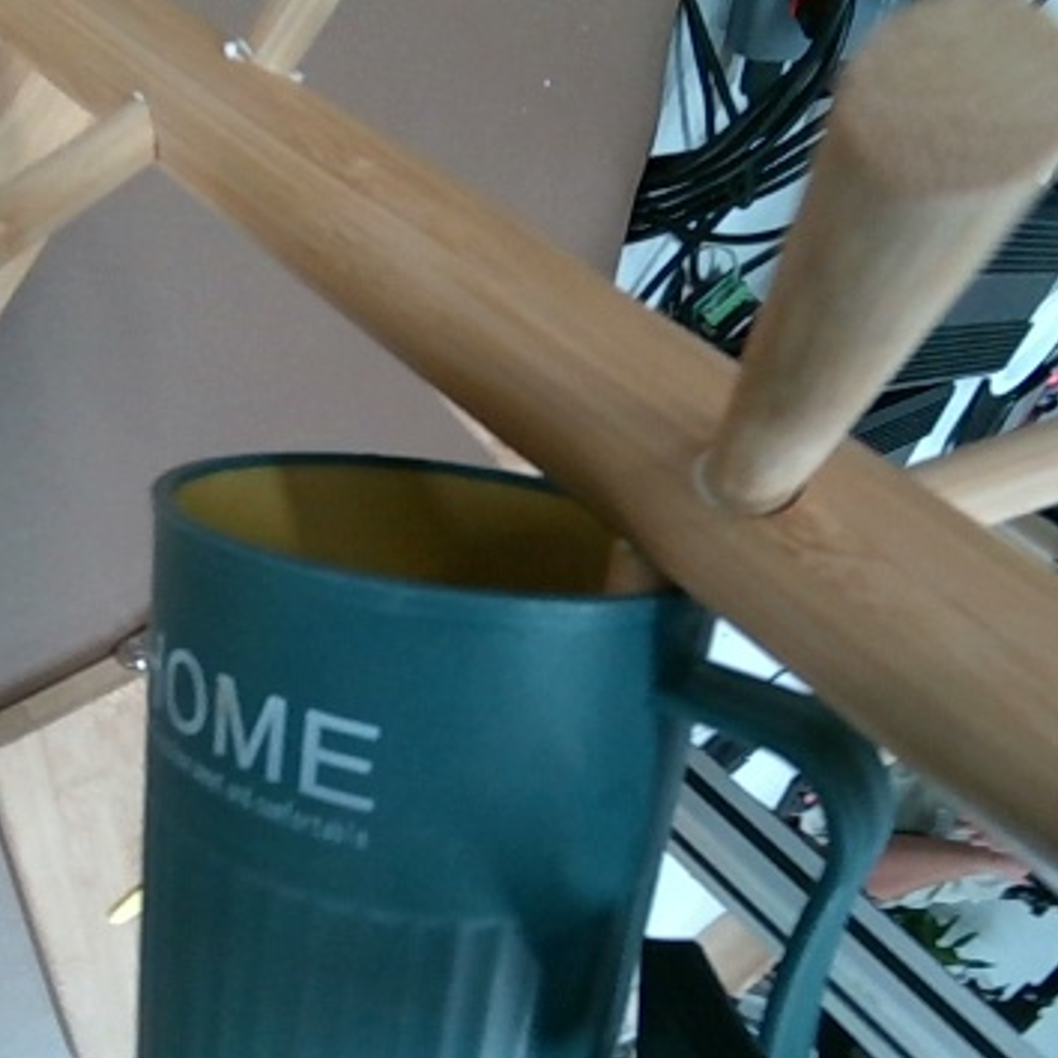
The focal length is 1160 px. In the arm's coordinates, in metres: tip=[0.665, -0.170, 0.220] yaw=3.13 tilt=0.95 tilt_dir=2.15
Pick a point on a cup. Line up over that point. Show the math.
Cup: pixel (390, 883)
Spot straight below the gripper: (295, 1004)
Offset right in the picture ≈ 0.012 m
Offset up in the picture ≈ 0.032 m
Picture right, in the arm's axes = (cos(yaw), sin(yaw)) = (cos(3.13), sin(3.13)) = (-1.000, 0.012)
Picture up, in the arm's axes = (-sin(yaw), cos(yaw)) = (-0.012, -1.000)
Move = offset right × picture right + offset up × picture up = 0.012 × (-1.000, 0.012) + 0.032 × (-0.012, -1.000) = (-0.012, -0.032) m
Goal = tip + move = (0.665, -0.170) + (-0.012, -0.032) = (0.653, -0.202) m
Length of the move = √((-0.012)² + (-0.032)²) = 0.034 m
Lined up already (within 0.02 m)? 0.034 ≥ 0.02, so no
